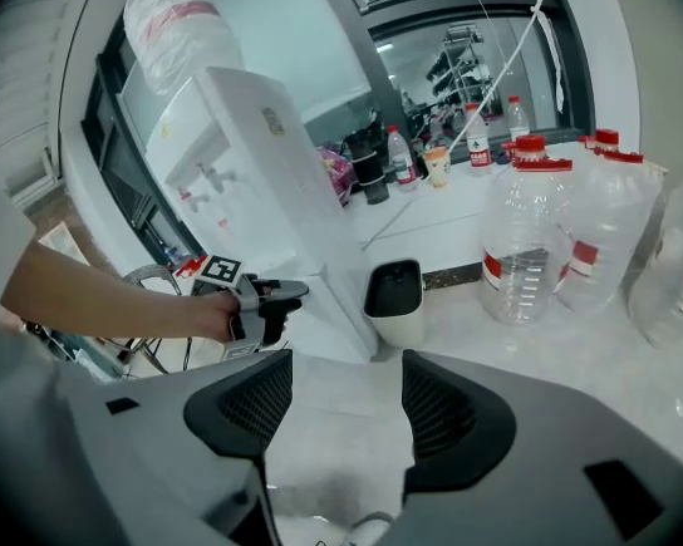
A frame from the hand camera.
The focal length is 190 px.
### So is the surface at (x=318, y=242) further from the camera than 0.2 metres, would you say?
Yes.

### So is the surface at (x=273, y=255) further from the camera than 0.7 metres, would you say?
No.

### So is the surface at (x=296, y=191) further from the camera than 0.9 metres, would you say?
No.

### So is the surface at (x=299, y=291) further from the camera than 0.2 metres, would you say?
Yes.

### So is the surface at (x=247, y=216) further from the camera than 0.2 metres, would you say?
Yes.

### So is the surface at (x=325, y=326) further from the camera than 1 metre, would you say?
No.

